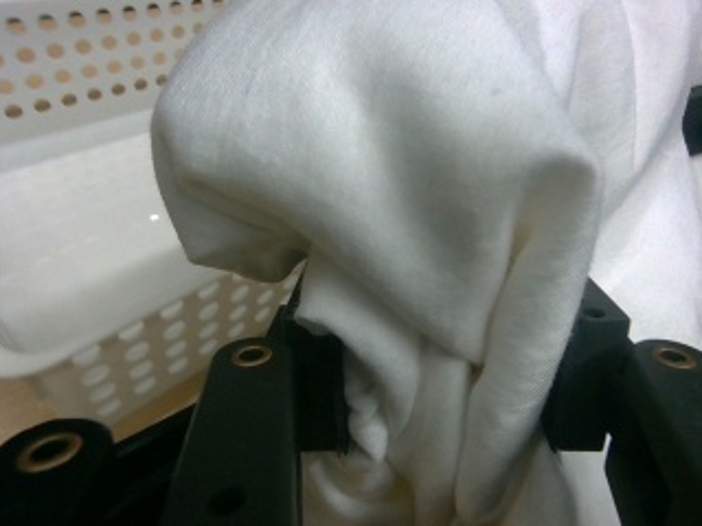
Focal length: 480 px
Estimate the depth separation of the surface at (38, 204) relative to the surface at (521, 353). [centimeters] No need to be exact.

21

Estimate the depth separation of the surface at (58, 136) relative to the surface at (694, 478). [centimeters] No need to be exact.

26

What's the z-distance of the surface at (472, 356) from the camera (centimeters)? No need to be exact.

8

the depth at the surface at (479, 40) (centimeters)? No need to be exact.

6

How far do you reckon the surface at (479, 40) is from the surface at (521, 353) (centimeters)? No need to be exact.

5

What's the camera depth reading for the surface at (457, 47) (centimeters)? No need to be exact.

6

